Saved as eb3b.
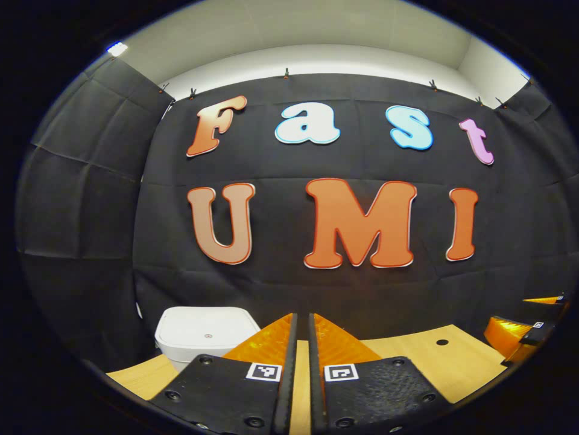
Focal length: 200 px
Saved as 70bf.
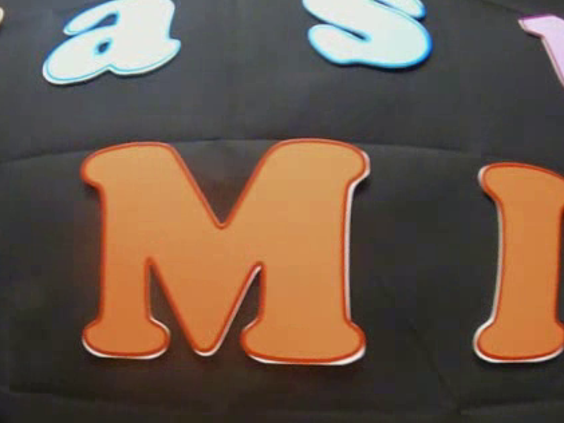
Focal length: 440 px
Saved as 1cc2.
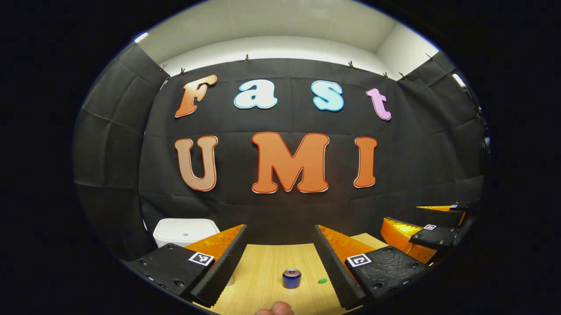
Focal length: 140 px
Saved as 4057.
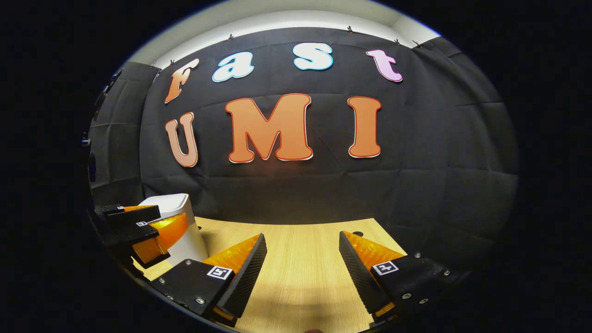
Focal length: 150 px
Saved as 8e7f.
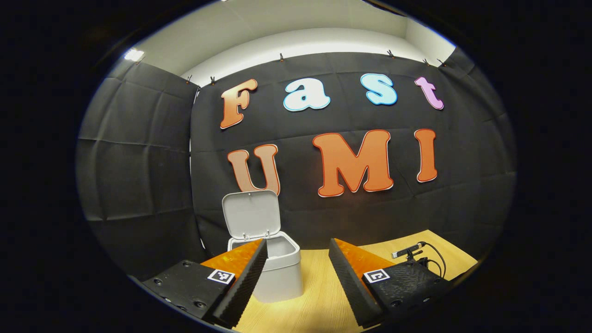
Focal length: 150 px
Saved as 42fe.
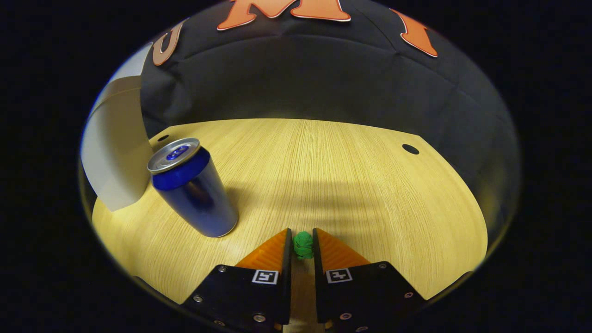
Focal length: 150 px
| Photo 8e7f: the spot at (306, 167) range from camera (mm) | 711 |
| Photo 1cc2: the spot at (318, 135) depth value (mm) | 671 |
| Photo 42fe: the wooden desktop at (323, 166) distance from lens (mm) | 247 |
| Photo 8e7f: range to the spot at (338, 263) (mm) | 101 |
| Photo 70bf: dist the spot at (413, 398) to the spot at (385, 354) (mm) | 78 |
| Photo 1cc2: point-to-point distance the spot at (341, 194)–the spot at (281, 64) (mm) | 947 |
